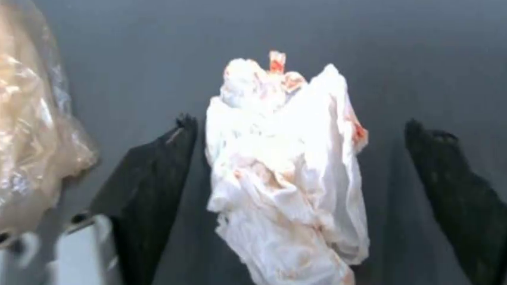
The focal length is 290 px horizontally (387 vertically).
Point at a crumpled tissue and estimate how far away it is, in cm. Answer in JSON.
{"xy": [289, 182], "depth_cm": 9.2}
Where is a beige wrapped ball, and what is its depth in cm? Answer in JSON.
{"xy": [31, 121], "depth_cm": 8.0}
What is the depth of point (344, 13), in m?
0.156
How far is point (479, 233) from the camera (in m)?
0.083
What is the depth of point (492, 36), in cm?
16.2
